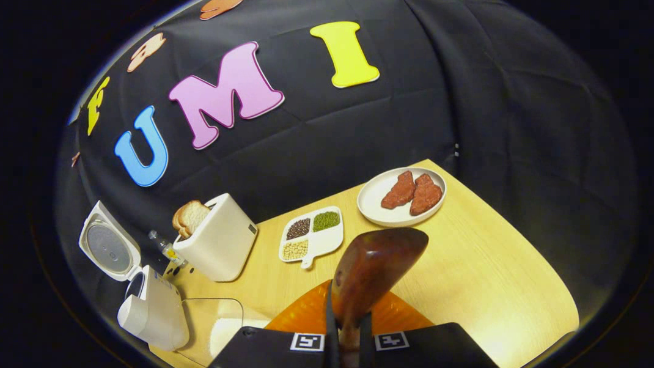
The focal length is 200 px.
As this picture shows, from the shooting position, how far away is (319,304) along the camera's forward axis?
0.096 meters

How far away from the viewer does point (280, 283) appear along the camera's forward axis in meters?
0.332

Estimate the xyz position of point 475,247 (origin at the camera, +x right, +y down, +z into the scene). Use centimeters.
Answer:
(22.3, 10.6, 22.0)

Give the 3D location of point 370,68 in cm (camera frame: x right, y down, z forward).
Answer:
(13.0, -43.2, 52.3)

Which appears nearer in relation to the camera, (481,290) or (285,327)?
(285,327)

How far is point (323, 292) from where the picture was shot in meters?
0.112

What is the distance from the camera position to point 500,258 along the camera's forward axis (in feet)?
0.579

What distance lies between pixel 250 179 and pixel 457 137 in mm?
804

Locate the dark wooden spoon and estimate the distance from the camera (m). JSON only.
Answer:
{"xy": [370, 270], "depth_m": 0.063}

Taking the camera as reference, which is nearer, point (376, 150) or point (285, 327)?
point (285, 327)

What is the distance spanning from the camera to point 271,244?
46.0 cm

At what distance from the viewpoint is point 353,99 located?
0.563 m

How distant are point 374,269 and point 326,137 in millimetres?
578

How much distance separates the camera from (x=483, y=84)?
15.83 inches

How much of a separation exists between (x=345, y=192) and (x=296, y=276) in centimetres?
28.6

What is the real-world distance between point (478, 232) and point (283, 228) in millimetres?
453

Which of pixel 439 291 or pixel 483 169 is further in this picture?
pixel 483 169

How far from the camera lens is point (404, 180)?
0.443m
